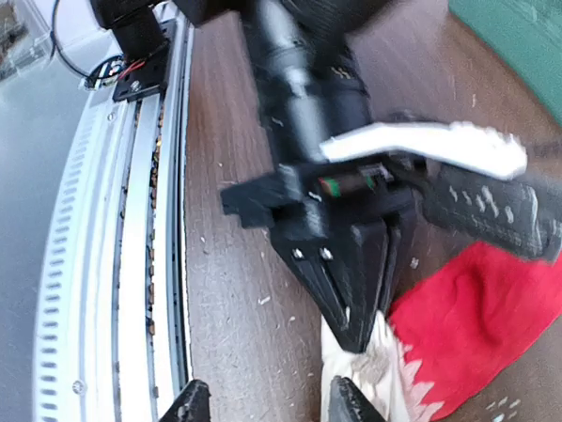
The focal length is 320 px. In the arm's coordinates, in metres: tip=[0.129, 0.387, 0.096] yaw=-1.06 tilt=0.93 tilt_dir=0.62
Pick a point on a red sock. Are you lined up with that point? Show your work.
Red sock: at (475, 315)
Spot straight below the gripper: (292, 392)
Offset right in the image ≈ 0.114 m
Offset up in the image ≈ 0.030 m
Image right, in the arm's axes = (cos(yaw), sin(yaw)) = (cos(-1.06), sin(-1.06)) = (0.489, -0.872)
Image up, in the arm's axes = (-sin(yaw), cos(yaw)) = (0.872, 0.489)
Move = offset right × image right + offset up × image up = 0.114 × (0.489, -0.872) + 0.030 × (0.872, 0.489) = (0.082, -0.085) m
New position = tip + move = (0.129, 0.387) + (0.082, -0.085) = (0.211, 0.302) m
Distance to move = √(0.082² + (-0.085)²) = 0.118 m
Lined up (within 0.02 m)? 0.118 ≥ 0.02, so no
